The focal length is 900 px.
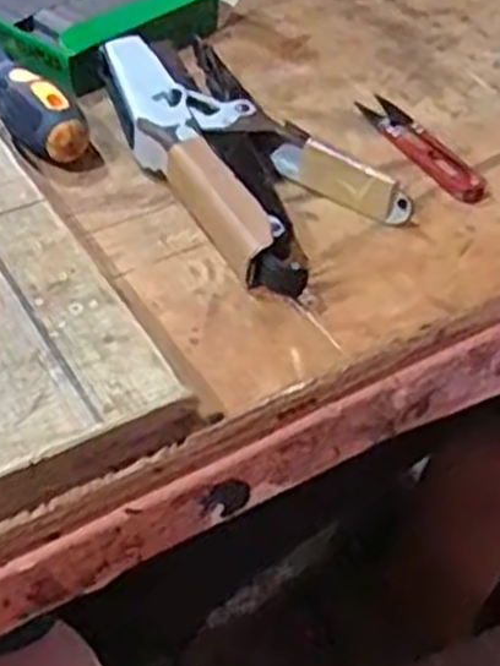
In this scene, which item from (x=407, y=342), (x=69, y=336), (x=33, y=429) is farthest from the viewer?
(x=407, y=342)

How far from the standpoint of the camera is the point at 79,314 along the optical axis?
0.34 m

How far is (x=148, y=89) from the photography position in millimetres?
448

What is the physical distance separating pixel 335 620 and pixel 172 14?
68.8 cm

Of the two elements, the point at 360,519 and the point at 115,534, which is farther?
the point at 360,519

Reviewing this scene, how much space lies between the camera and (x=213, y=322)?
38.0cm

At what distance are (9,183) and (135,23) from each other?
0.17 metres

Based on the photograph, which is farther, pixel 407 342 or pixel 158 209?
pixel 158 209

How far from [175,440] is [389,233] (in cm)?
15.7

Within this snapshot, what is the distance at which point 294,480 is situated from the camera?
393 mm

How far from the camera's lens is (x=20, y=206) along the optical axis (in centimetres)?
38.8

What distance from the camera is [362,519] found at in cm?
99.1

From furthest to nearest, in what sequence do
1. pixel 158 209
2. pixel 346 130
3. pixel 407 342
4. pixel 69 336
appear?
pixel 346 130 → pixel 158 209 → pixel 407 342 → pixel 69 336

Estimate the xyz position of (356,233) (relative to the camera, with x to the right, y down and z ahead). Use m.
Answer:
(0.050, -0.048, 0.428)

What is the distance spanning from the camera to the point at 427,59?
1.830 feet

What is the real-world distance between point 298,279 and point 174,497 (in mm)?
106

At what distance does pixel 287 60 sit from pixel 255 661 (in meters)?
0.69

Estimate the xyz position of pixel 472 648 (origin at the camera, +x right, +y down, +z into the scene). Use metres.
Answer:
(0.218, 0.308, 0.957)

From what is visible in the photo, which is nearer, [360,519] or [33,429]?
[33,429]

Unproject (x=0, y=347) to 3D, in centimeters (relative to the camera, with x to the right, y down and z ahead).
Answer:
(-9.2, 0.5, 33.0)

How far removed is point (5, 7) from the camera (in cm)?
51.1

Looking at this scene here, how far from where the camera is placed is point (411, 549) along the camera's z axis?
0.97 meters

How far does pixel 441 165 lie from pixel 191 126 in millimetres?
136
